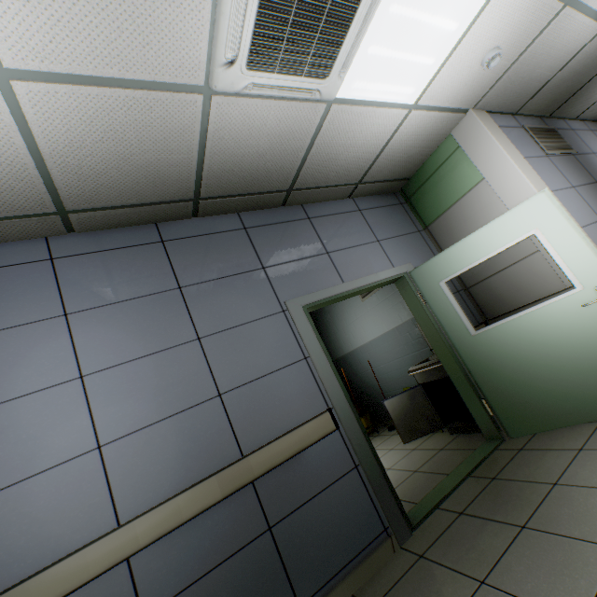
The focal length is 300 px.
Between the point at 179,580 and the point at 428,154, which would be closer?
the point at 179,580

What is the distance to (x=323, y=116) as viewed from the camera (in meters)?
2.50

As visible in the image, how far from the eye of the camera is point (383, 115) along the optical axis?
2793 millimetres

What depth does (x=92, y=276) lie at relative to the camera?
7.77 ft

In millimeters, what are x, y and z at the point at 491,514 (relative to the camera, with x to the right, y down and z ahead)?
(1420, 1592, 2201)

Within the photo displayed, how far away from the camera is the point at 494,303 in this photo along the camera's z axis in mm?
3676

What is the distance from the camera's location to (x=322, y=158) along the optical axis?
9.71 feet

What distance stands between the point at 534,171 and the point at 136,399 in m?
4.39

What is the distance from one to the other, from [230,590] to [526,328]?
3.26m

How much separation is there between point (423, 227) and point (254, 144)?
279 cm

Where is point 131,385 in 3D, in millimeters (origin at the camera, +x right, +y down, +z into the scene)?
(-1205, 628, 2148)

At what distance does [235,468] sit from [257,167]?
8.06 ft

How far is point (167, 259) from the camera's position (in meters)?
2.65

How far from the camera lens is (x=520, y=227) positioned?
2.93 metres

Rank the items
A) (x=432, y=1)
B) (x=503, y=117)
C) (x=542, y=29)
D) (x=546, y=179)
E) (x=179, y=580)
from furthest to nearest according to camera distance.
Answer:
(x=503, y=117) → (x=546, y=179) → (x=542, y=29) → (x=432, y=1) → (x=179, y=580)

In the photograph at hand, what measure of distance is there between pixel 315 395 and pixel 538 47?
3.94 metres

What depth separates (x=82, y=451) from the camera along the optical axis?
190 centimetres

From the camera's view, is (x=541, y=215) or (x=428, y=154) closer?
(x=541, y=215)

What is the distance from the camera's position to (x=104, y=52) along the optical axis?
1.50m

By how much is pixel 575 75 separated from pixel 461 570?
208 inches

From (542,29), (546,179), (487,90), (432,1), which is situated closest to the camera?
(432,1)

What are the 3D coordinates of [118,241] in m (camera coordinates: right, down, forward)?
(-1.55, -0.49, 2.56)

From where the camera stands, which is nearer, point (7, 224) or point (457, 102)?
point (7, 224)
